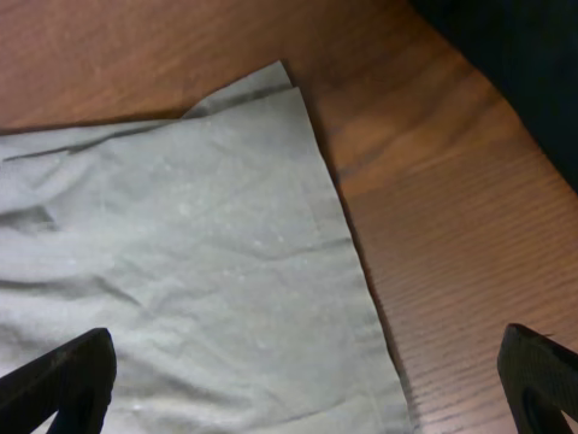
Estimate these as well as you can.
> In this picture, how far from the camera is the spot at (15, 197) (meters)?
0.265 metres from the camera.
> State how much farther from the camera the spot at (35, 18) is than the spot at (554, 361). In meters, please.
It's 0.184 metres farther away.
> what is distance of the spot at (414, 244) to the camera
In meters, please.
Around 0.220 metres.
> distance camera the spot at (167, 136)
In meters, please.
0.241 metres from the camera.
